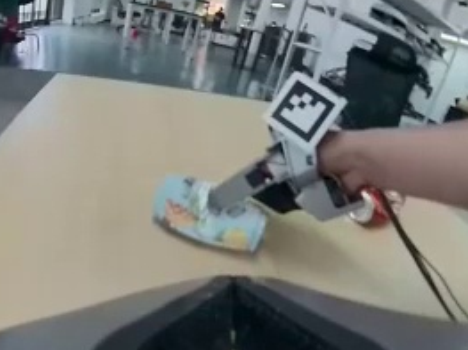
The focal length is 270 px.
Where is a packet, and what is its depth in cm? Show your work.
Location: (203, 217)
Opposite edges: (157, 194), (263, 235)
Span in the image = √((263 − 157)² + (235 − 194)²) = 114 px
Physical span ≈ 15.1 cm
Depth = focal length × physical span / span in the image = 270 × 15.1 / 114 = 35.8 cm
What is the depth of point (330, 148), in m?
0.300
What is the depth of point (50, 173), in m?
0.371
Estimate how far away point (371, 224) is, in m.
0.455
